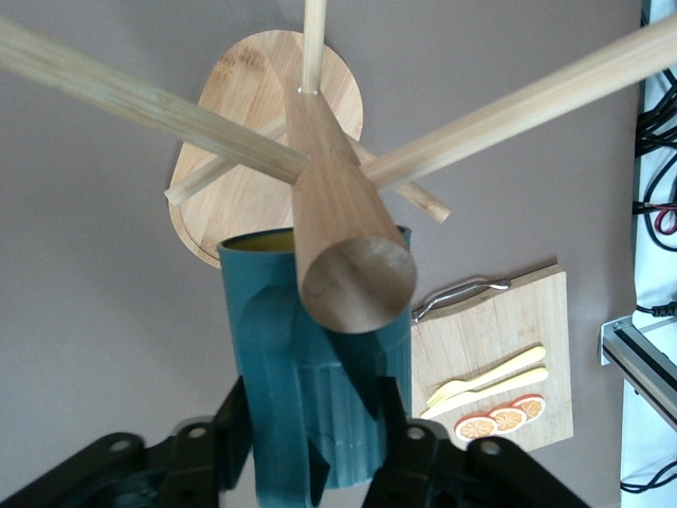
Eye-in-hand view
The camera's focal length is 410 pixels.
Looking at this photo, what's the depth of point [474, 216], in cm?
41.5 centimeters

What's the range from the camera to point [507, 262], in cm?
45.1 centimeters

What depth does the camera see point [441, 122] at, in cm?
36.2 centimeters

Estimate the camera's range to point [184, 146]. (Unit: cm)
33.7 centimeters

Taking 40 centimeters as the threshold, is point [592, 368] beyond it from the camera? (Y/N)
Y

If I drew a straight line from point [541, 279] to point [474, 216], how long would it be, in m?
0.114 meters

